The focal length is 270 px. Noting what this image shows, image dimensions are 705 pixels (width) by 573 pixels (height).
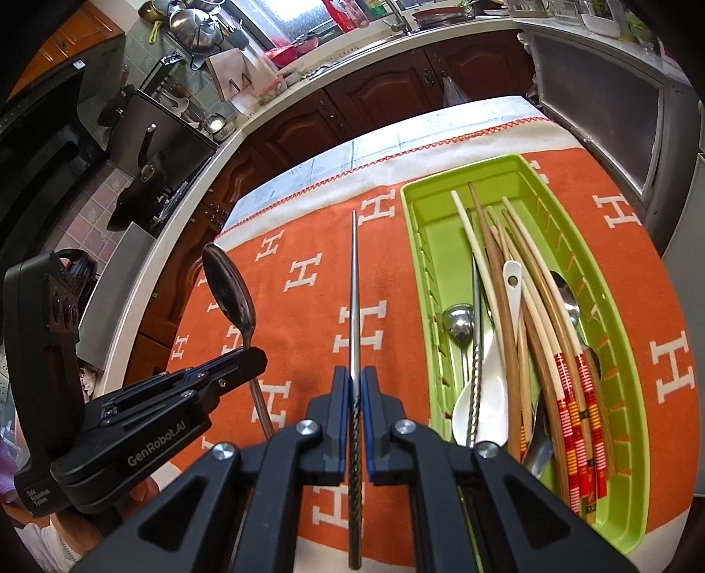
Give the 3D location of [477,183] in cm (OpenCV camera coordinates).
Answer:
(11.1, -10.8, 20.9)

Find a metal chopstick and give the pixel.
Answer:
[355, 282]

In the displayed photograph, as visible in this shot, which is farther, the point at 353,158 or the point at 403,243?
the point at 353,158

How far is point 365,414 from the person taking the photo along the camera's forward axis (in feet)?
0.292

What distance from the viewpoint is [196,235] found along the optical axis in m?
0.609

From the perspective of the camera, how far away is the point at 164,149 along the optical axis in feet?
2.292

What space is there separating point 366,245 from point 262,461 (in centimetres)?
24.2

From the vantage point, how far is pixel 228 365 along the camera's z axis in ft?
0.480

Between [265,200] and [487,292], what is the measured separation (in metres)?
0.472

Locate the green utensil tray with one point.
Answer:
(626, 353)

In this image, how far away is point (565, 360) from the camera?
0.410ft

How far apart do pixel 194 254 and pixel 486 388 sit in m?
0.692

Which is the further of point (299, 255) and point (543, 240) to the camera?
point (299, 255)

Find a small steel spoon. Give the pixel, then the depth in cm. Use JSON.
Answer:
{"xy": [458, 322], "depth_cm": 18.3}

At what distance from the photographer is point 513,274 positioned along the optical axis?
6.11 inches

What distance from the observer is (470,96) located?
2.182ft

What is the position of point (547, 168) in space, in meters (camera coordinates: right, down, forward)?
(0.208, -0.144, 0.209)

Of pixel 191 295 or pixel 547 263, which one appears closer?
pixel 547 263

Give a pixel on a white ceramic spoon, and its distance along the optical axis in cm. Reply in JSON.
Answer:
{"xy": [485, 384], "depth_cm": 14.6}

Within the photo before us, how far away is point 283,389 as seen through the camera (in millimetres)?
240

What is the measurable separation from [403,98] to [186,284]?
0.882 m
